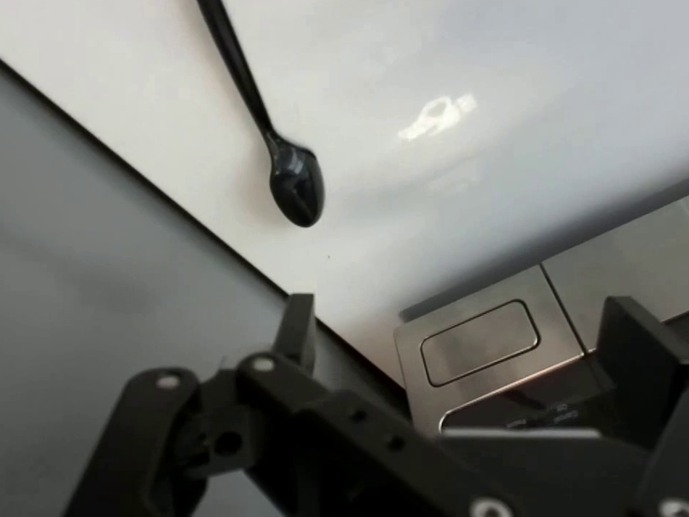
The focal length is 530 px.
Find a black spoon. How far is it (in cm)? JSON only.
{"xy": [298, 179], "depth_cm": 25.2}
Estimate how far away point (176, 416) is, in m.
0.10
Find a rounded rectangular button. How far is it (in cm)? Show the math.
Location: (482, 342)
Edges: (425, 365), (531, 320)
Size in pixels = √((531 − 425)² + (365 − 320)²) = 115 px
Physical size ≈ 6.5 cm
Depth = focal length × physical size / size in pixels = 530 × 6.5 / 115 = 30.0 cm
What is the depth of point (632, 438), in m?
0.23
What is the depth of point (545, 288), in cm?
29.8
